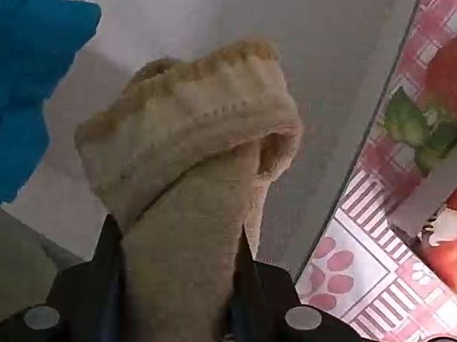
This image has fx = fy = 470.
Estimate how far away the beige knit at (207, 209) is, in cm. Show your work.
Actual span: about 5.5 cm
Edge pixels: (170, 60), (229, 298)
Apparent span = sqrt((229 - 170)^2 + (298 - 60)^2) = 245 px
Depth = focal length * actual span / apparent span = 470 * 5.5 / 245 = 10.6 cm
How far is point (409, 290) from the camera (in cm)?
24.2
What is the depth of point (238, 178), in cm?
9.7
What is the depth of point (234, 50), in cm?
10.9
